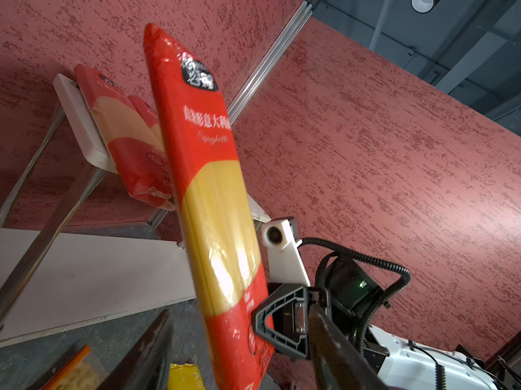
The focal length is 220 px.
### What about the orange bag seen at <207, 176>, within 52 mm of the jaw tips?
No.

